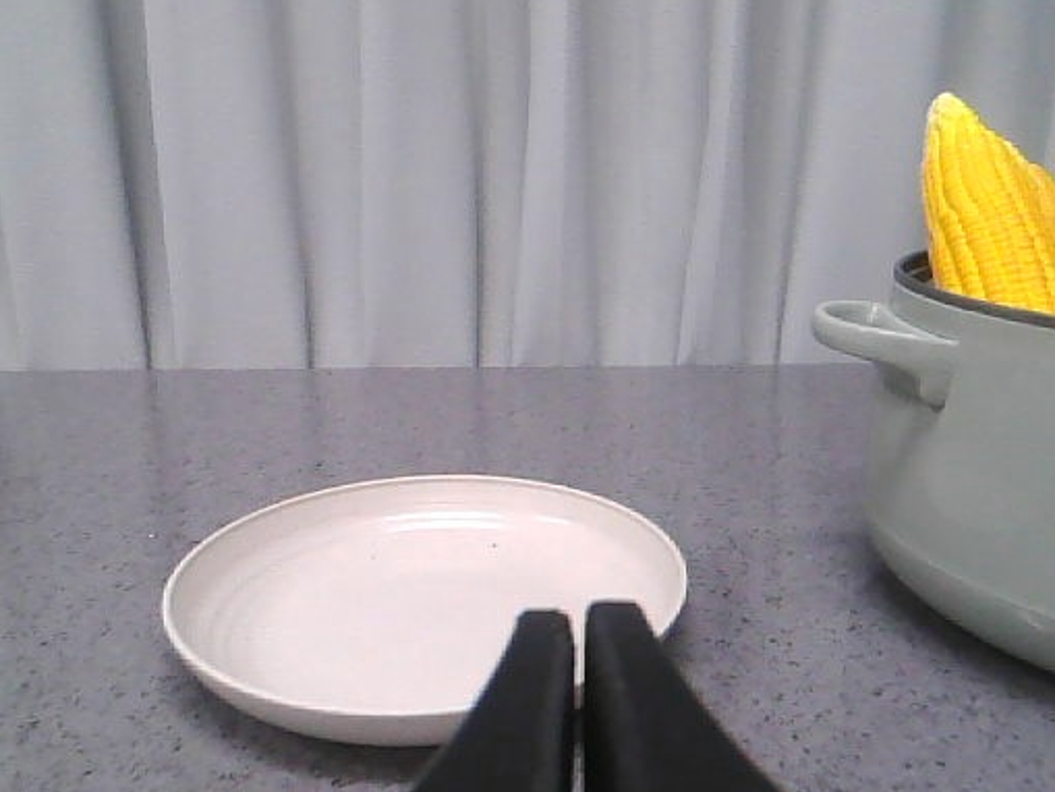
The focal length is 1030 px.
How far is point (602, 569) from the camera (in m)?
0.431
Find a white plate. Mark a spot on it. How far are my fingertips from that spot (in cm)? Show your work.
Where the fingertips would meet: at (576, 675), depth ≈ 12.0 cm
White plate: at (351, 614), depth ≈ 40.0 cm
Forward = object depth - fingertip depth = 40.0 - 12.0 = 28.0 cm
Right of the fingertips ≈ -8.6 cm
Down from the fingertips ≈ 4.6 cm
Straight-line distance = √(forward² + right² + down²) = √(28.0² + (-8.6)² + 4.6²) = 29.6 cm
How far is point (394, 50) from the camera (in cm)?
71.9
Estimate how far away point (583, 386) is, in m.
0.747
